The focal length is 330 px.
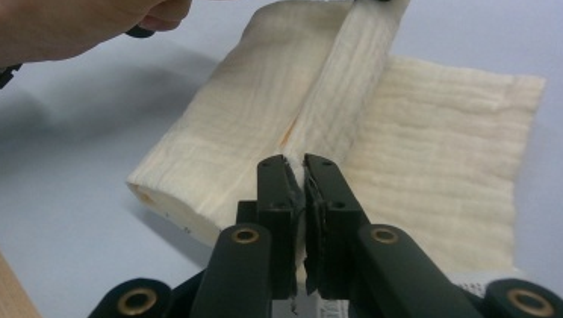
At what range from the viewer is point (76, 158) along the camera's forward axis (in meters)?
0.19

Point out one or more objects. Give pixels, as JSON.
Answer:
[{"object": "cloth", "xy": [248, 124]}]

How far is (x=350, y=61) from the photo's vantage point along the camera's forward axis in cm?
13.2

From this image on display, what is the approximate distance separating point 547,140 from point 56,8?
0.24m

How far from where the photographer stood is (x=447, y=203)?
0.15 metres

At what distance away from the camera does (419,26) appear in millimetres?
232

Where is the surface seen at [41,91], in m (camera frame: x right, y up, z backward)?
(-0.179, 0.050, -0.236)

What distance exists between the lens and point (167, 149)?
15.3cm

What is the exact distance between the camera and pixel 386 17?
0.15 meters

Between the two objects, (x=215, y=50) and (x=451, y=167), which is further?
(x=215, y=50)

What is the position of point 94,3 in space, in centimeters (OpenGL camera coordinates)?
(-8.1, 6.7, -13.9)

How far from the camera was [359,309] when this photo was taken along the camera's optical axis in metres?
0.07

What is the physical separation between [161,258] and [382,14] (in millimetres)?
151

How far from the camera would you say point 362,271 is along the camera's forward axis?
6.6 cm

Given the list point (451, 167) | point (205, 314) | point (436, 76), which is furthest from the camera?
point (436, 76)

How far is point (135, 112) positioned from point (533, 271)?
22.4cm

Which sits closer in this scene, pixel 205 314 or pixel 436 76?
pixel 205 314

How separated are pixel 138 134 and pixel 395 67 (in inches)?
6.36
